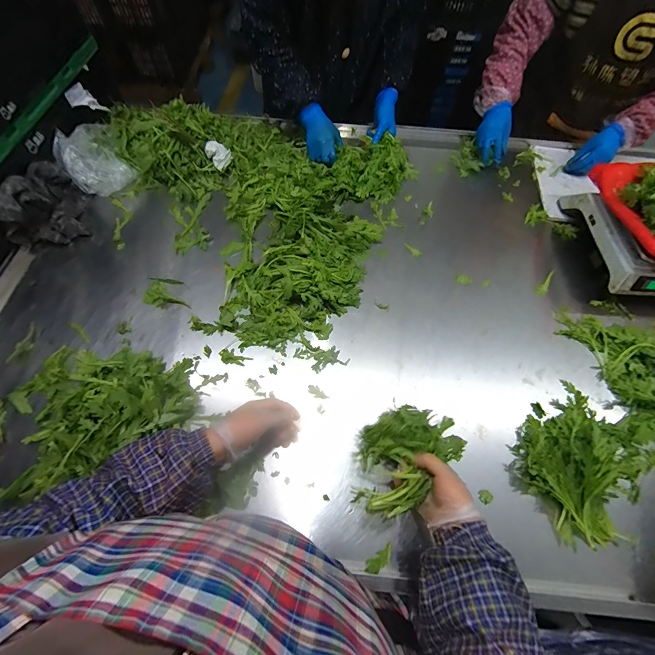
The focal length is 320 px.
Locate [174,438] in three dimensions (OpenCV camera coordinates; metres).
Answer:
(-0.192, 0.140, 0.395)

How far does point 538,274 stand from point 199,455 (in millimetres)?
761

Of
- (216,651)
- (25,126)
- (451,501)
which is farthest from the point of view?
(25,126)

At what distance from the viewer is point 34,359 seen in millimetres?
608

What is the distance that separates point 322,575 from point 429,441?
0.259m

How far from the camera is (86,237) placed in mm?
713

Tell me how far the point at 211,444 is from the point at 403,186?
0.747 metres

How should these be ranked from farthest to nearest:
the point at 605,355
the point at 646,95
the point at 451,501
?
the point at 646,95 > the point at 605,355 > the point at 451,501

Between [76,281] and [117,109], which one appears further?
[117,109]

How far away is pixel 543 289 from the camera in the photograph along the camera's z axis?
68.6cm

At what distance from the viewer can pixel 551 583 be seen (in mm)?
450

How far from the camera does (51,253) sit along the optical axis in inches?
27.52

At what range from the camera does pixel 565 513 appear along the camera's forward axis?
494mm

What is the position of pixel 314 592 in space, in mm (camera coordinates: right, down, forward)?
(-10, 205, 244)

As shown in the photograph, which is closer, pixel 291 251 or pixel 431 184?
pixel 291 251

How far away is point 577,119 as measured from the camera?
34.96 inches

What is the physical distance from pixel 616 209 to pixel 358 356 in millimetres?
618

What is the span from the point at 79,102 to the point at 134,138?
146 mm

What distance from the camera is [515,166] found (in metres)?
0.879

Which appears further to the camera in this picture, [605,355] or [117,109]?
[117,109]

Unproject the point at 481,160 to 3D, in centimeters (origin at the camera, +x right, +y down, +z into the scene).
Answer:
(41.5, -44.8, 84.8)

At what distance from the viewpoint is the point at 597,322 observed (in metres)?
0.650

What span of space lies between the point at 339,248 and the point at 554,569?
2.155ft
